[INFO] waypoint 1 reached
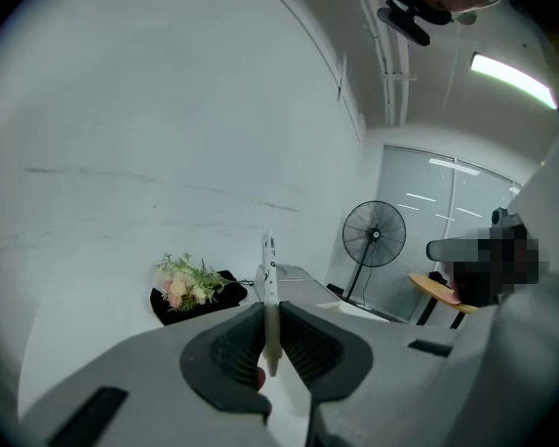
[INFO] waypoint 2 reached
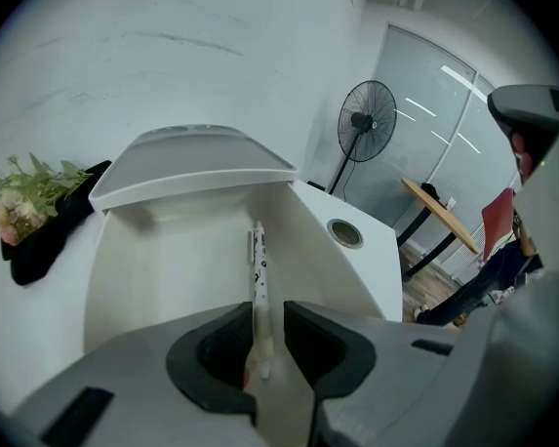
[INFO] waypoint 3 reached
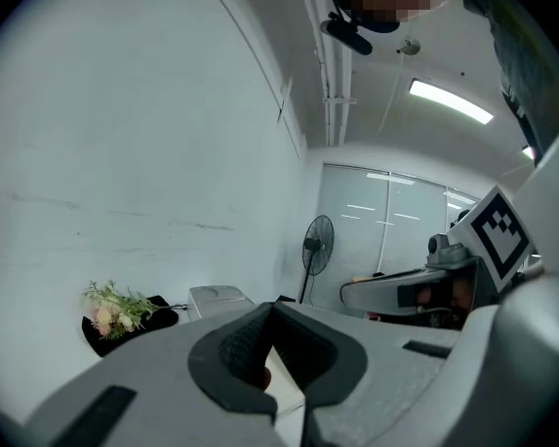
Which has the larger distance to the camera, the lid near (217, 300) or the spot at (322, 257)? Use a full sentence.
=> As for the lid near (217, 300) and the spot at (322, 257), the farther away is the spot at (322, 257).
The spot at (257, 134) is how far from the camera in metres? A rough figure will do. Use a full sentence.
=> The spot at (257, 134) lies at roughly 0.89m from the camera.
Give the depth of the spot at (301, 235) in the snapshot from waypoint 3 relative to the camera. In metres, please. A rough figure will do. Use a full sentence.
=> The spot at (301, 235) in the snapshot from waypoint 3 sits 2.29m from the camera.
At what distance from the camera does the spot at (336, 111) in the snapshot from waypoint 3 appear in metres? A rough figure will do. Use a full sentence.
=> The distance from the camera to the spot at (336, 111) in the snapshot from waypoint 3 is 1.66m.
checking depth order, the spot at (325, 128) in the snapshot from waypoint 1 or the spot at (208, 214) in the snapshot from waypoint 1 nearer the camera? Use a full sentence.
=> Between the spot at (325, 128) in the snapshot from waypoint 1 and the spot at (208, 214) in the snapshot from waypoint 1, the one closer to the camera is the spot at (208, 214) in the snapshot from waypoint 1.
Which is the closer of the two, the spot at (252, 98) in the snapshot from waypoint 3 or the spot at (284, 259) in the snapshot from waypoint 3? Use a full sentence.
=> Between the spot at (252, 98) in the snapshot from waypoint 3 and the spot at (284, 259) in the snapshot from waypoint 3, the lens is nearest to the spot at (252, 98) in the snapshot from waypoint 3.
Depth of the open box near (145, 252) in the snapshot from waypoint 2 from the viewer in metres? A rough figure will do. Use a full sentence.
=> The photo places the open box near (145, 252) in the snapshot from waypoint 2 at a depth of 0.11m.
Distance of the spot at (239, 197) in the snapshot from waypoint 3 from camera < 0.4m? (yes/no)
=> no
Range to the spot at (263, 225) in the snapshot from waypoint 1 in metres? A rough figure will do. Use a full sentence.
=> From where the picture was taken, the spot at (263, 225) in the snapshot from waypoint 1 is about 0.65m away.
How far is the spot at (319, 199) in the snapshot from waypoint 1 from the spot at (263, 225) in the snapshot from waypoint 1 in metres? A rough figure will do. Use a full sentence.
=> As the crow flies, the spot at (319, 199) in the snapshot from waypoint 1 to the spot at (263, 225) in the snapshot from waypoint 1 is 0.58m.
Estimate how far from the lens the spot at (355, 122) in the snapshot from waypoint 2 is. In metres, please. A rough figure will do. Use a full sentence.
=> As far as I can tell, the spot at (355, 122) in the snapshot from waypoint 2 is 1.21m from the camera.
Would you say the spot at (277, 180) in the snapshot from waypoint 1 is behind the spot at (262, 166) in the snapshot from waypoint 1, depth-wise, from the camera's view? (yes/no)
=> yes
